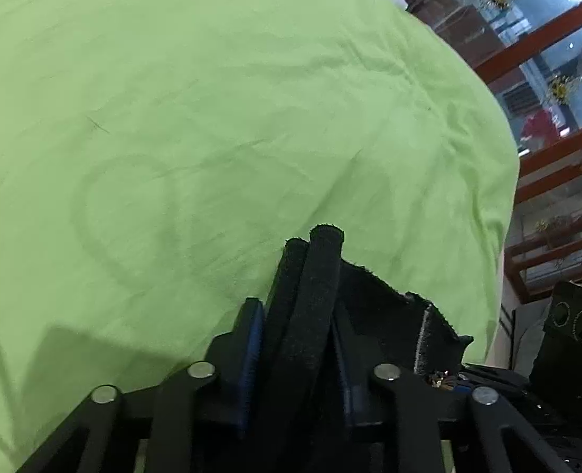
The distance separating the green bed sheet located at (142, 83) and the dark pants located at (306, 292) is roughly 119 mm.
The distance separating the spot at pixel (35, 204) and the spot at pixel (489, 329) is roughly 337 mm.
The distance separating the spot at pixel (367, 313) and the spot at pixel (164, 11) is roughly 194 mm.
The distance separating the spot at pixel (169, 44) and the spot at pixel (395, 276) is roughly 184 mm.
In this image, the depth of the green bed sheet located at (142, 83) is roughly 129 mm.
